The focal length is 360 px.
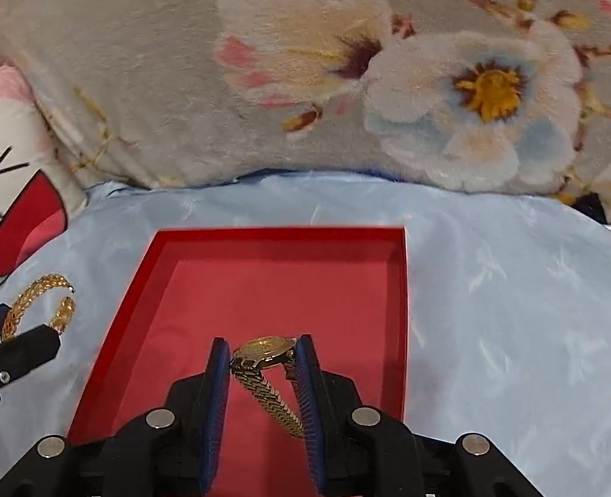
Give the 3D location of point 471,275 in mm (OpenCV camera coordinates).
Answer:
(148, 22, 299)

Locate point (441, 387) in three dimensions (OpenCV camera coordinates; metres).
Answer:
(0.108, 0.106, 0.253)

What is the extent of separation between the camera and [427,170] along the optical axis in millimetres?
380

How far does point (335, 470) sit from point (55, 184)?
1.873ft

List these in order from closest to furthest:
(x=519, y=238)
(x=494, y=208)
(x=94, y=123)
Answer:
(x=519, y=238)
(x=494, y=208)
(x=94, y=123)

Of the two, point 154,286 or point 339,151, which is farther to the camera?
point 339,151

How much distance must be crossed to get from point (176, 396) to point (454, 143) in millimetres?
346

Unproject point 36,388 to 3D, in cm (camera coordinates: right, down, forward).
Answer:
(-28.7, 15.2, 29.0)

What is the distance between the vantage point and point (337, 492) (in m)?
0.063

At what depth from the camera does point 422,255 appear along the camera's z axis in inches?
12.87

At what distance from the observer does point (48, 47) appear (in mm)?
326

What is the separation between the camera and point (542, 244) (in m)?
0.304

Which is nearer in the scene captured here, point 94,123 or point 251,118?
point 251,118

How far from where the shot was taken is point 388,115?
338 mm

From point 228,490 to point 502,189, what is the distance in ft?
1.299

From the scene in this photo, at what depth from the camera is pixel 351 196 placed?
1.273 feet

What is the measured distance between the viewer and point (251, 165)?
0.451 m

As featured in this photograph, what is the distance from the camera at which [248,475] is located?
22.8 centimetres

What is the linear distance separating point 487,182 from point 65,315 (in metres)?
0.402

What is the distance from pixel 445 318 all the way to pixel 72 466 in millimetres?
285

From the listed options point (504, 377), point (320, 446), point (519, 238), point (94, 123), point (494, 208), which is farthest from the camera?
point (94, 123)

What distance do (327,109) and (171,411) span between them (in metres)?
0.335
